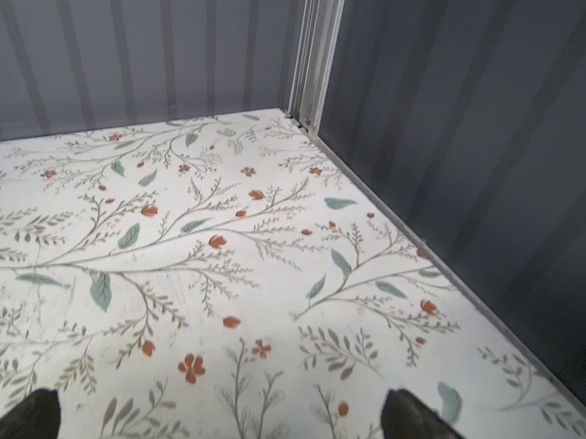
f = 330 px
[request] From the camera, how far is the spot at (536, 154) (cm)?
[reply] About 28.2 cm.
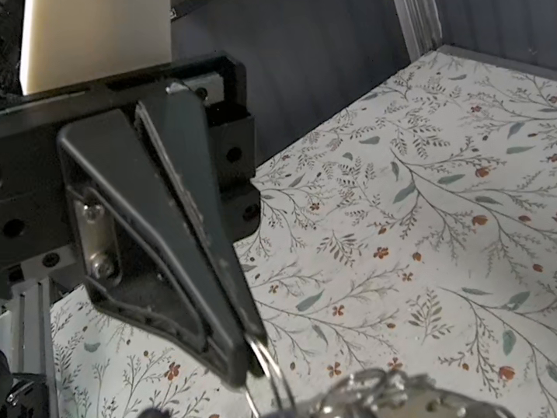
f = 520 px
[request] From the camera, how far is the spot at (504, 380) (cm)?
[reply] About 43.3 cm.
